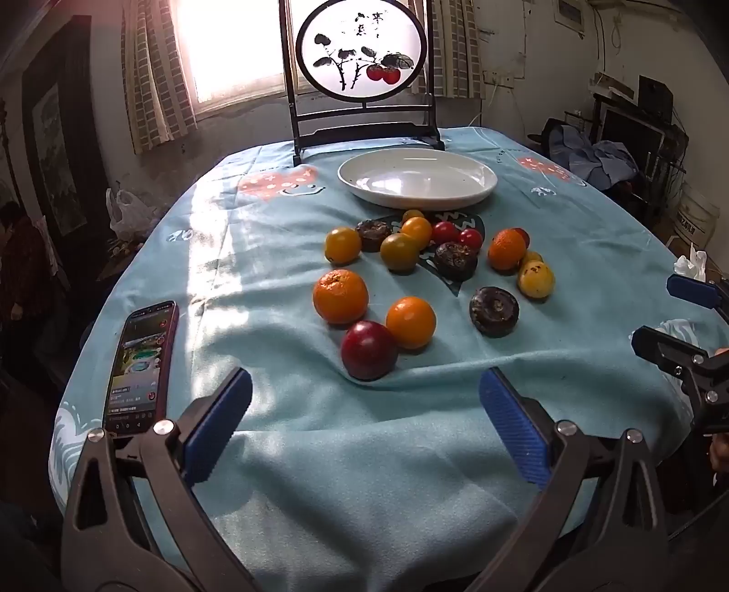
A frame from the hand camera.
The camera sees the surface at (498, 110) at a depth of 111.4 centimetres.
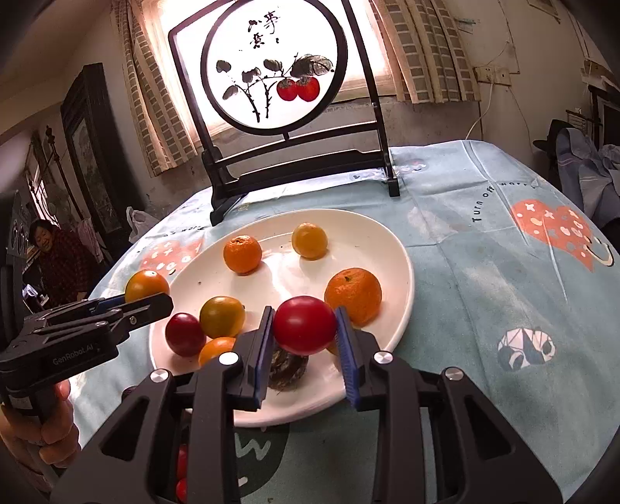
The camera sees the surface at (174, 306) at a depth of 23.6 centimetres.
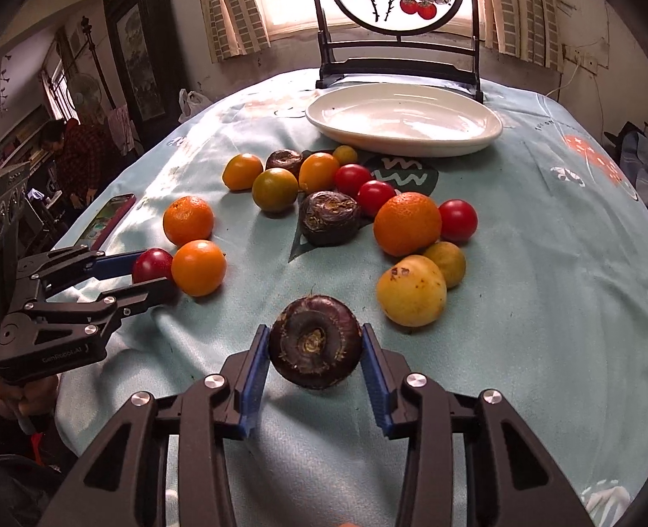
The camera sees the surface at (130, 235) at a depth of 23.4 centimetres.
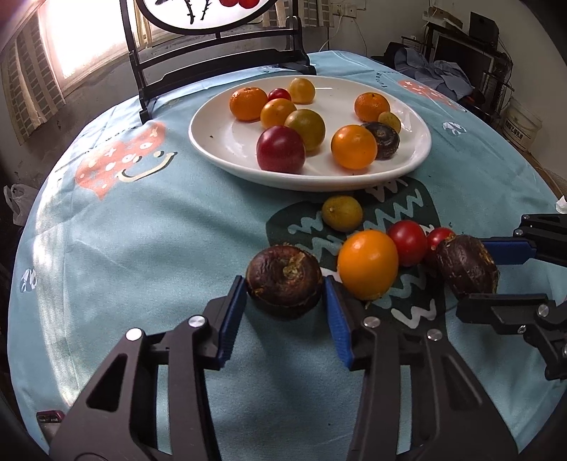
The camera sees the surface at (338, 325) at a depth of 8.3 centimetres.
